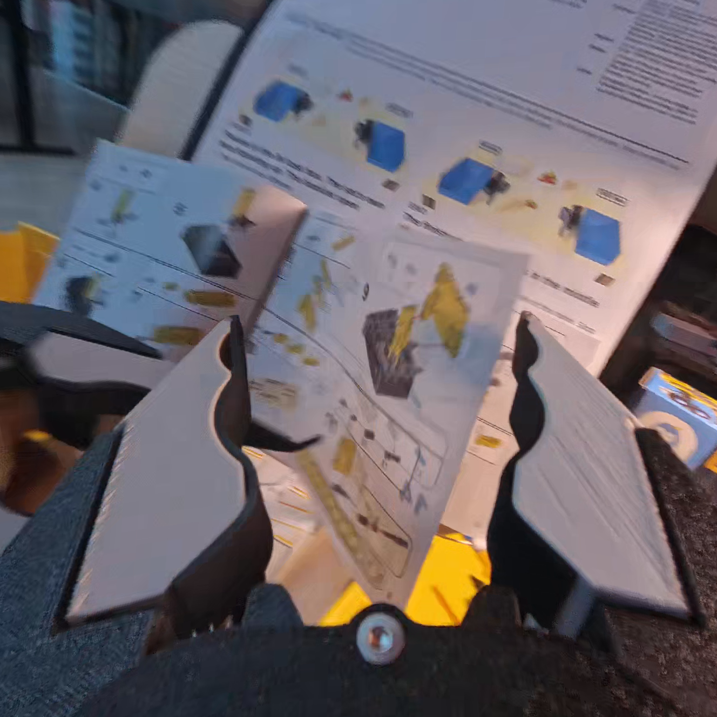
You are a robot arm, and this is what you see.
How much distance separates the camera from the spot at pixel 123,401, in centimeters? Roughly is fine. 17 cm.
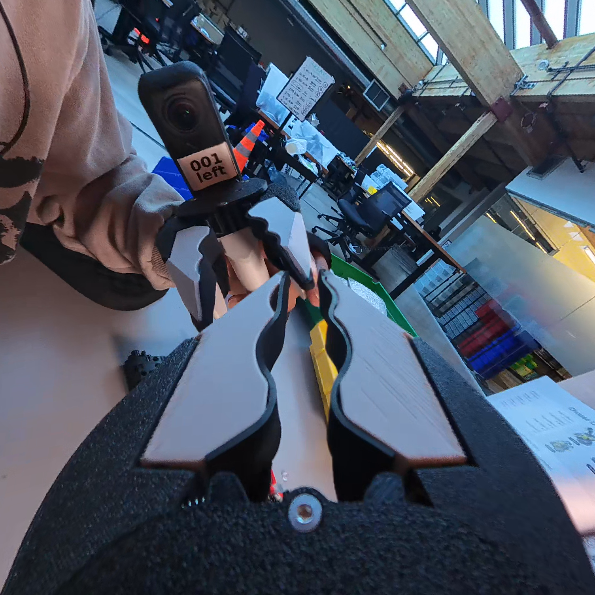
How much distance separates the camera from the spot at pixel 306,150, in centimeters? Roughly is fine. 279 cm.
